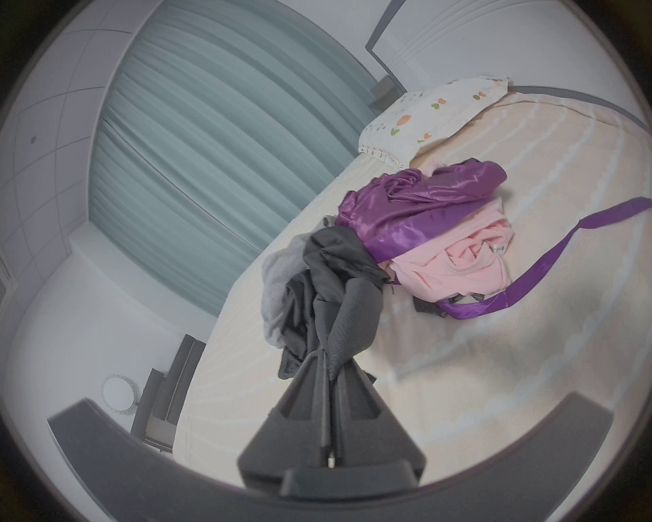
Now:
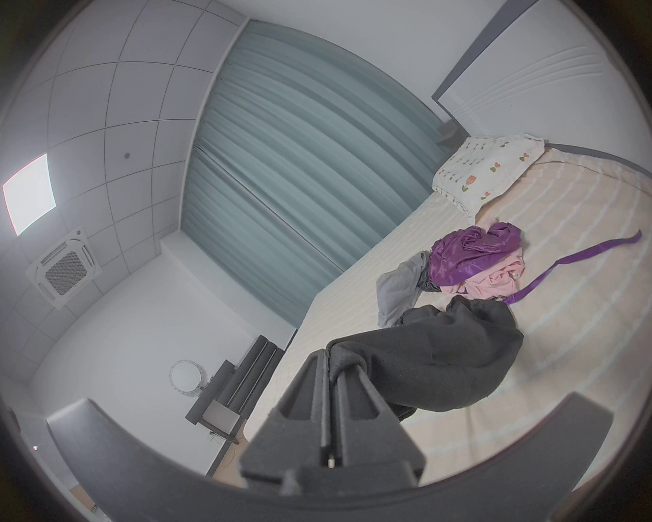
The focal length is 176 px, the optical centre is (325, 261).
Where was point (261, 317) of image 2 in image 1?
[185, 314]
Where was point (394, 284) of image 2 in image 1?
[281, 270]
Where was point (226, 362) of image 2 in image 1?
[153, 371]
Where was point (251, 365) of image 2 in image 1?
[181, 369]
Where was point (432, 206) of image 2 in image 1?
[355, 168]
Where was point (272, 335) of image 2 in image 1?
[198, 333]
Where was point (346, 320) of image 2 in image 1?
[247, 318]
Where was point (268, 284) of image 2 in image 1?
[185, 276]
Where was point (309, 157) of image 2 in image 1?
[218, 119]
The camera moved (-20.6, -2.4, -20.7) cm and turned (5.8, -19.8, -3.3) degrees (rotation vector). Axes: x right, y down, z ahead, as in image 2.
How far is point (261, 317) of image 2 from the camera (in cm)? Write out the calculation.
Same point in image 1: (185, 314)
Lens distortion: too large to triangulate
Estimated depth ≈ 279.0 cm
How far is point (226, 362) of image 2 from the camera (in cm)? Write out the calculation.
Same point in image 1: (153, 371)
Lens distortion: too large to triangulate
Estimated depth ≈ 207.2 cm
